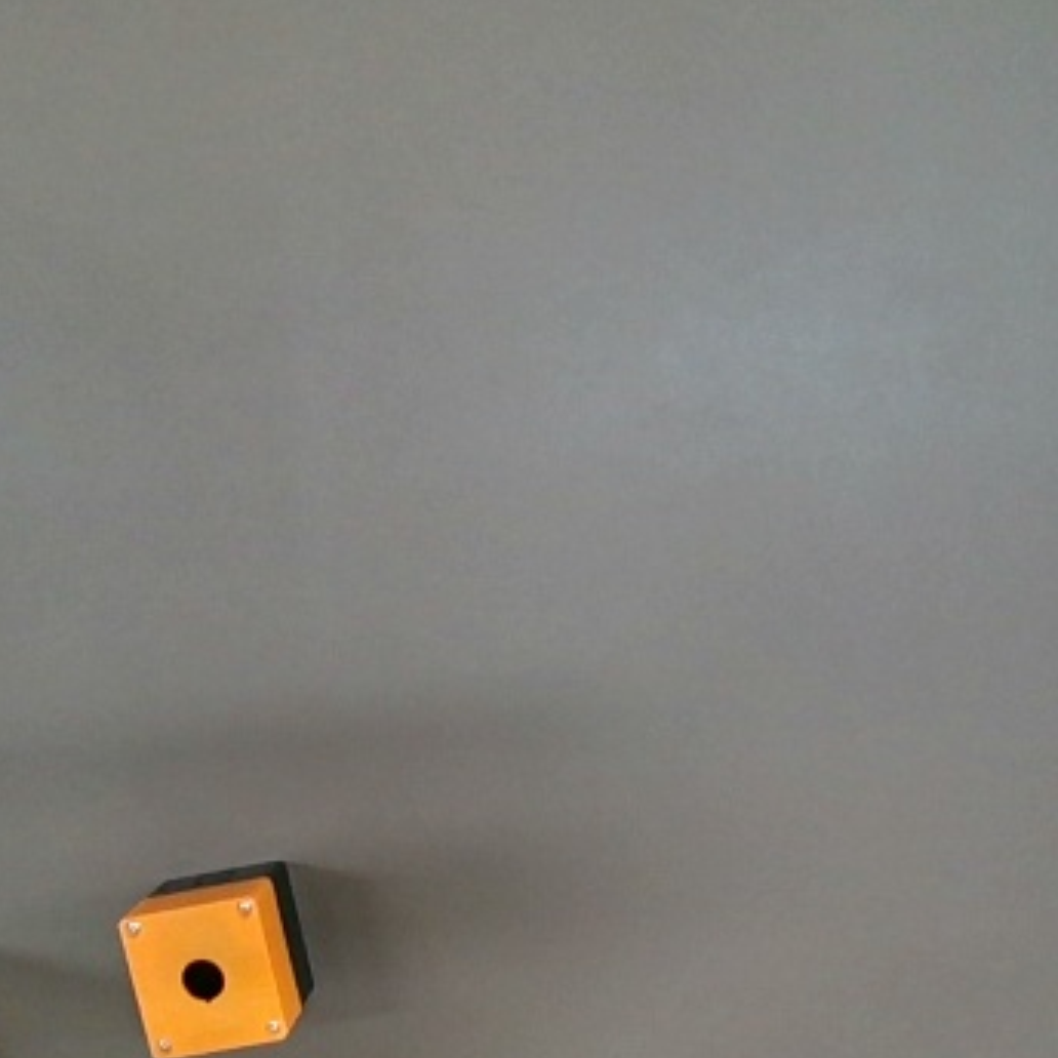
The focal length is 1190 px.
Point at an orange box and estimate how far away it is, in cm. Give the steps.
Pixel: (213, 942)
Opposite edges: (200, 875), (234, 1047)
Span in pixels = sqrt((234 - 200)^2 + (1047 - 875)^2) = 175 px
Actual span: about 9.0 cm
Distance = focal length * actual span / span in pixels = 1190 * 9.0 / 175 = 61.2 cm
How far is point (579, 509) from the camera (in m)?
0.622
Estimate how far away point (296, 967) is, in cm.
63.4
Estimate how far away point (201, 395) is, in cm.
61.6
